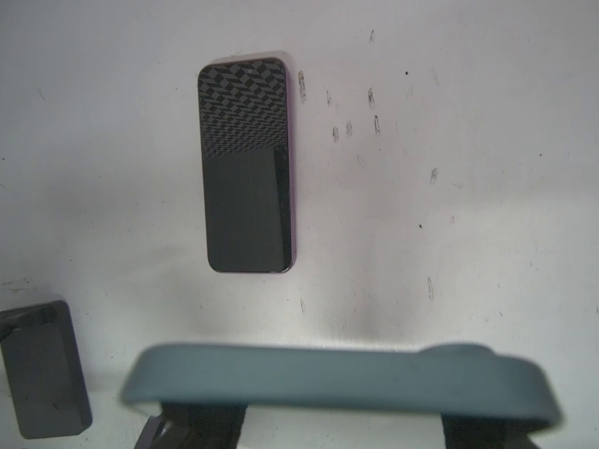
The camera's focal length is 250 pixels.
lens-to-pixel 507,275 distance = 16.0 centimeters
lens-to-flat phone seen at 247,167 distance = 20.1 centimeters
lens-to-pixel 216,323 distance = 21.8 centimeters
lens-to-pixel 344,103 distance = 18.9 centimeters
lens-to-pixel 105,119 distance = 24.2 centimeters
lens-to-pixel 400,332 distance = 17.9 centimeters
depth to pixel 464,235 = 16.8 centimeters
